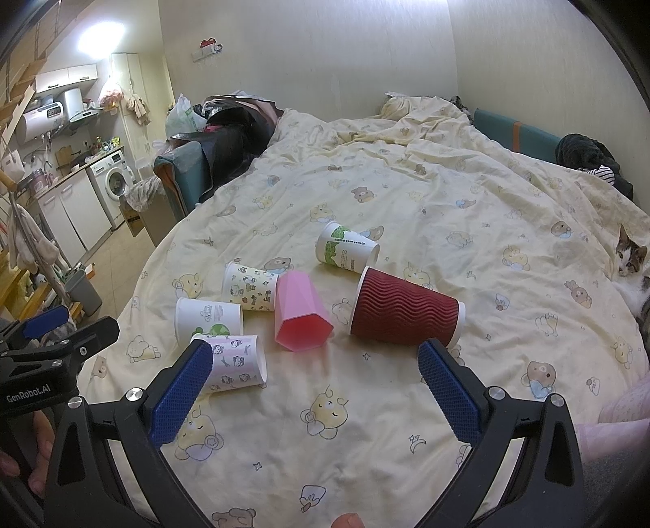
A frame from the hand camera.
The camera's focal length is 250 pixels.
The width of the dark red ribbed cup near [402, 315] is 72 millimetres.
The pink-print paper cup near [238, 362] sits 226 millimetres from the camera.
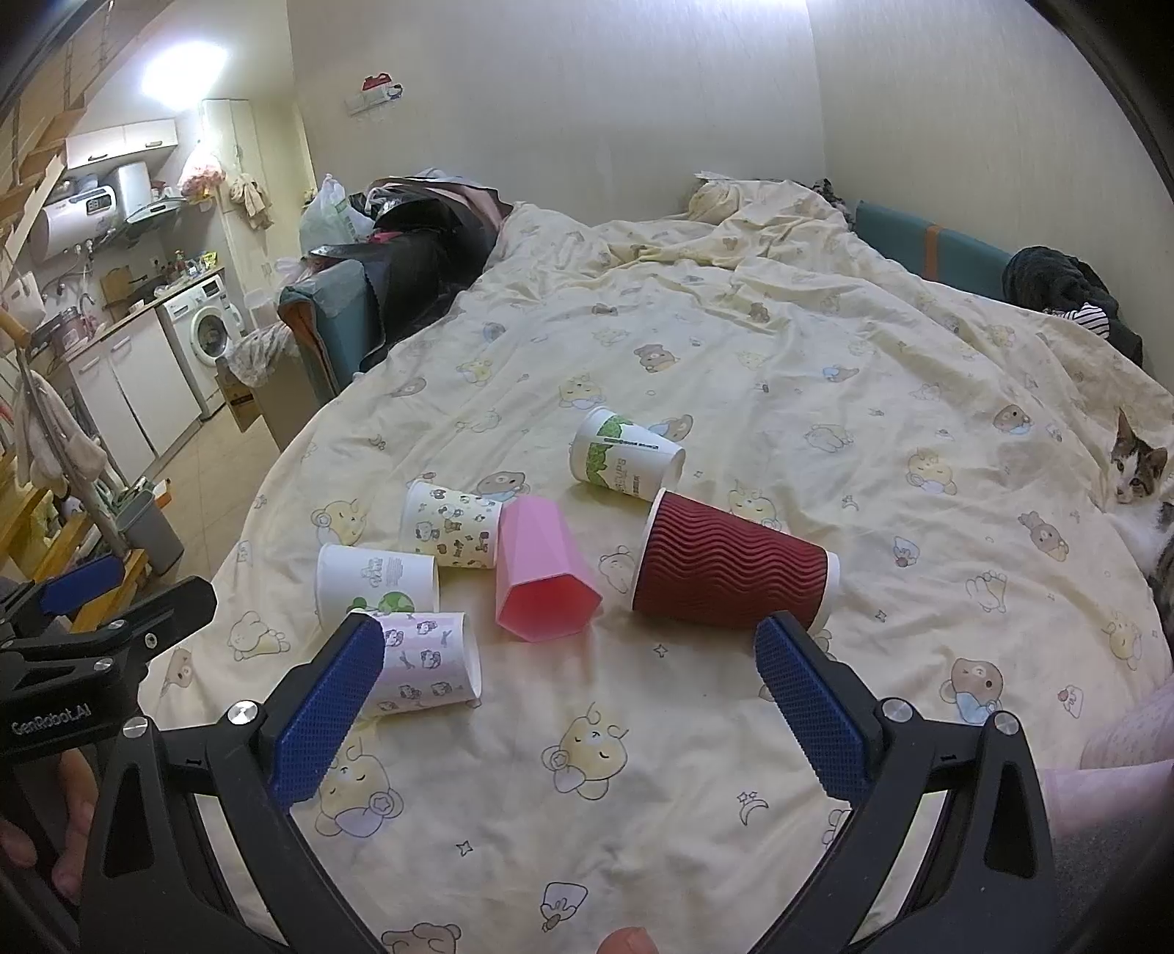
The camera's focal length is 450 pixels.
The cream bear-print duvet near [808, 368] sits 520 millimetres from the camera.
